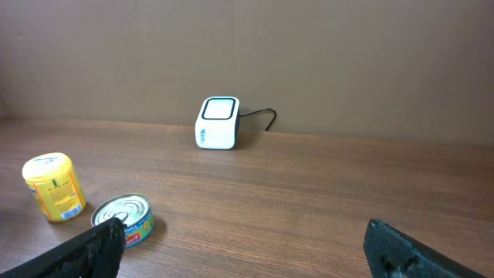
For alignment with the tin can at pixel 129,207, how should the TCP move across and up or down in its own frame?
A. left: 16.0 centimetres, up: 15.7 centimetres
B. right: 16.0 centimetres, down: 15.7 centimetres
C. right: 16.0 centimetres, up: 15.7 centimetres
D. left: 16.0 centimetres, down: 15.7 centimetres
D
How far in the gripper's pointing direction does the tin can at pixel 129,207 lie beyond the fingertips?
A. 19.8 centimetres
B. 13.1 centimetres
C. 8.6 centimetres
A
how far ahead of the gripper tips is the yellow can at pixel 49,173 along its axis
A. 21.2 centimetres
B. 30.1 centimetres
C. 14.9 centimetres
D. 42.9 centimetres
A
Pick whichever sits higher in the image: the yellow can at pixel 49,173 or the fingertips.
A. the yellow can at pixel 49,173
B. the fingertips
A
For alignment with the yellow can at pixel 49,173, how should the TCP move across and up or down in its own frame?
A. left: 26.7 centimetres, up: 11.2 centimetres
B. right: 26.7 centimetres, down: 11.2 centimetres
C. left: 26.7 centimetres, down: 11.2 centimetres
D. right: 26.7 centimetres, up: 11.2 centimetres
C
